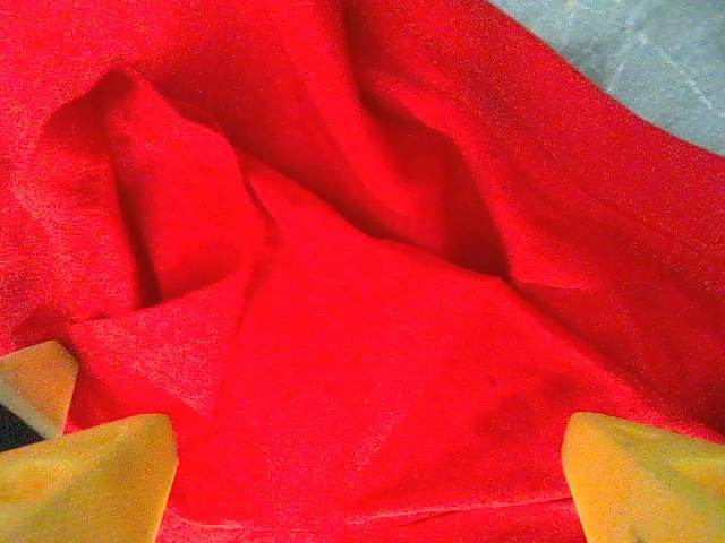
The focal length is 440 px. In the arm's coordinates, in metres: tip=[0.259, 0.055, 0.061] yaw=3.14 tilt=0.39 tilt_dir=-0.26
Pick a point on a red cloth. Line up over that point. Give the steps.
Red cloth: at (358, 238)
Spot straight below the gripper: (422, 339)
Offset right in the image ≈ -0.020 m
Offset up in the image ≈ 0.030 m
Image right, in the arm's axes = (cos(yaw), sin(yaw)) = (cos(3.14), sin(3.14)) = (-1.000, 0.002)
Image up, in the arm's axes = (-sin(yaw), cos(yaw)) = (-0.002, -1.000)
Move = offset right × image right + offset up × image up = -0.020 × (-1.000, 0.002) + 0.030 × (-0.002, -1.000) = (0.020, -0.030) m
Goal = tip + move = (0.259, 0.055) + (0.020, -0.030) = (0.279, 0.025) m
Distance to move = √(0.020² + (-0.030)²) = 0.036 m
Lined up already (within 0.02 m)? 0.036 ≥ 0.02, so no
